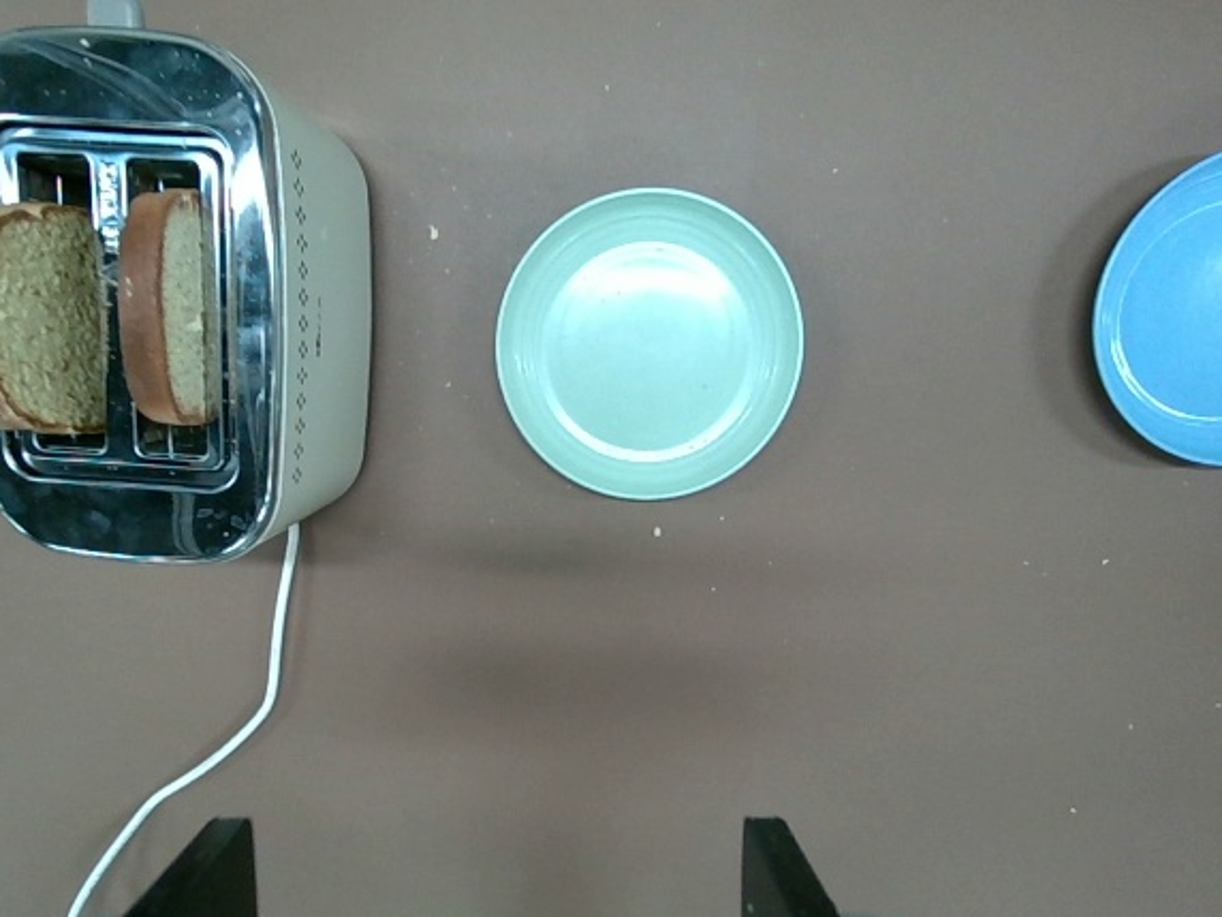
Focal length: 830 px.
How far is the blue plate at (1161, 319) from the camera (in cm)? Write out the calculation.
Real span ≈ 16.1 cm
Edges: (1162, 189), (1162, 447)
Span in pixels = 447 − 189 = 258 px
Depth = focal length × real span ÷ span in pixels = 830 × 16.1 ÷ 258 = 51.8 cm
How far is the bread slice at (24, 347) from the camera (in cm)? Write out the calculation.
Real span ≈ 10.0 cm
Edges: (24, 204), (24, 428)
Span in pixels = 428 − 204 = 224 px
Depth = focal length × real span ÷ span in pixels = 830 × 10.0 ÷ 224 = 37.1 cm
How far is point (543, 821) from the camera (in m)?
0.639
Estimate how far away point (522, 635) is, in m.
0.606
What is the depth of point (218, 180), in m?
0.377
